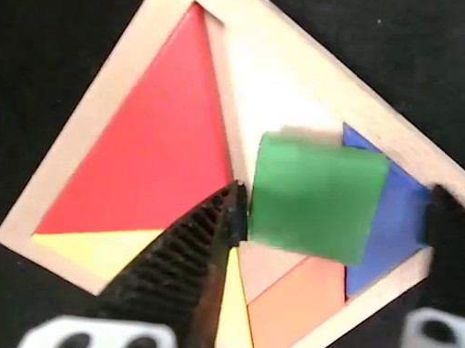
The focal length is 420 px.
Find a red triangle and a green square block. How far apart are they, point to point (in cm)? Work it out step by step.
Red triangle: at (158, 159), depth ≈ 13.3 cm
Green square block: at (316, 191), depth ≈ 12.6 cm
Gap in the image plane ≈ 5.1 cm
Depth gap = 13.3 − 12.6 = 0.7 cm
Distance = √(gap in the image plane² + depth gap²) = √(5.1² + 0.7²) = 5.1 cm
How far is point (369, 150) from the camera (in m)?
0.128
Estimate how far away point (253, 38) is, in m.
0.116
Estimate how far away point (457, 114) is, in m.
0.128
